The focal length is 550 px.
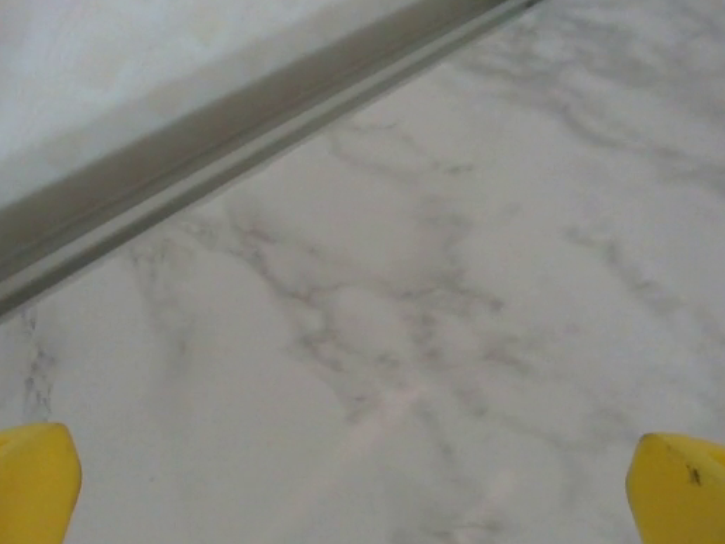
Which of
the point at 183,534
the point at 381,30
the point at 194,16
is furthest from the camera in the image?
the point at 381,30

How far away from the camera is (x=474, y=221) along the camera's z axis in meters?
0.292

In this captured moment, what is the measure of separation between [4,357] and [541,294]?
240 millimetres

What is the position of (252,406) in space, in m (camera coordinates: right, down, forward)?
(-0.044, 0.054, 0.219)

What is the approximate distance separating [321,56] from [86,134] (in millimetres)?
180

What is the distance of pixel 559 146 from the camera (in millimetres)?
336

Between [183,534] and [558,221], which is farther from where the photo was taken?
[558,221]

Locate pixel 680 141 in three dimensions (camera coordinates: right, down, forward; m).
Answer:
(0.201, -0.082, 0.351)

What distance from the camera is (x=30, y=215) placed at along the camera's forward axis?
285 mm

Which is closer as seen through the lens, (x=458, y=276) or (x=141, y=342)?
(x=141, y=342)

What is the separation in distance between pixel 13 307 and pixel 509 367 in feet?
0.732

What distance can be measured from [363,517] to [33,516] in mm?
137

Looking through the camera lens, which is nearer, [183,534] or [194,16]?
[183,534]

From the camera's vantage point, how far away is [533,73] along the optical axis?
0.381 metres

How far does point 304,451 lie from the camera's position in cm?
21.0

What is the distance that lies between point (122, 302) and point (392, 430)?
131mm

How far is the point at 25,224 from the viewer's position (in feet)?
0.925

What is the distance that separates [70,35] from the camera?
0.257 m

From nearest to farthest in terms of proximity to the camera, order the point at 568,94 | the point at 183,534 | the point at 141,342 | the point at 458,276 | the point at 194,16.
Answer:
1. the point at 183,534
2. the point at 141,342
3. the point at 458,276
4. the point at 194,16
5. the point at 568,94

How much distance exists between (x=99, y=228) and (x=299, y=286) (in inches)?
4.35

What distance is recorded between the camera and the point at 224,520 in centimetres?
19.2

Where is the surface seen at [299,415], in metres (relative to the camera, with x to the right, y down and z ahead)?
(-0.025, 0.058, 0.219)

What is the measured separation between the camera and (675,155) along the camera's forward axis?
34.2cm
